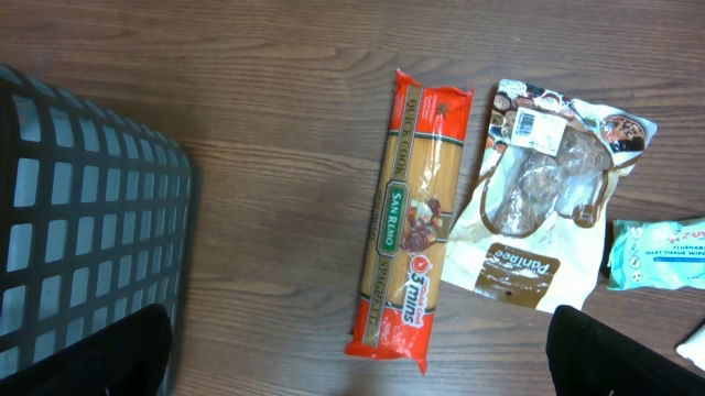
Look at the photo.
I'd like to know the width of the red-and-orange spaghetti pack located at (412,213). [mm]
I'd say 81 mm.
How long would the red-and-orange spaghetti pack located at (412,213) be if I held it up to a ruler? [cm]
Approximately 28.5 cm.
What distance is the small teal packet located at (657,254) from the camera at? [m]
0.355 m.
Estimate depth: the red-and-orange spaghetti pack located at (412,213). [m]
Estimated at 0.368 m.
